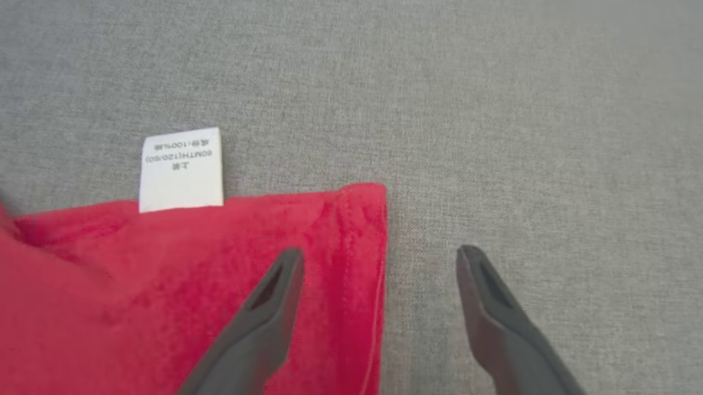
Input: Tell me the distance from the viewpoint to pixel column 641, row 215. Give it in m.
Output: About 0.140 metres.
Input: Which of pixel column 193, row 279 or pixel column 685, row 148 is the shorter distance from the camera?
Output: Pixel column 193, row 279.
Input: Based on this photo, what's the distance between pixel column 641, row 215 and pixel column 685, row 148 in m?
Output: About 0.043 metres.
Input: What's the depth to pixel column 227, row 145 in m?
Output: About 0.149 metres.
